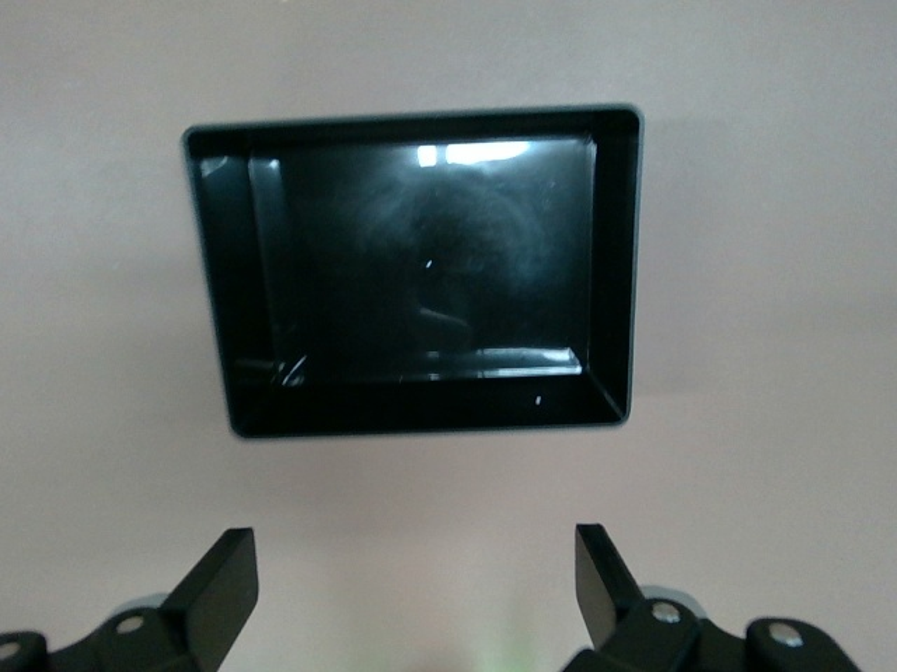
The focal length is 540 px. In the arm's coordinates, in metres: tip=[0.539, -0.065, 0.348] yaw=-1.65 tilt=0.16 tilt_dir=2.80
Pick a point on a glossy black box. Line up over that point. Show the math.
Glossy black box: at (617, 266)
Spot straight below the gripper: (452, 299)
Error right in the image ≈ 0.134 m
Error up in the image ≈ 0.040 m
Image right, in the arm's axes = (cos(yaw), sin(yaw)) = (cos(-1.65), sin(-1.65)) = (-0.079, -0.997)
Image up, in the arm's axes = (-sin(yaw), cos(yaw)) = (0.997, -0.079)
Move = error right × image right + error up × image up = 0.134 × (-0.079, -0.997) + 0.040 × (0.997, -0.079) = (0.029, -0.137) m
New position = tip + move = (0.539, -0.065) + (0.029, -0.137) = (0.568, -0.202) m
Distance to move = √(0.029² + (-0.137)²) = 0.140 m
Lined up already (within 0.02 m)? 0.140 ≥ 0.02, so no
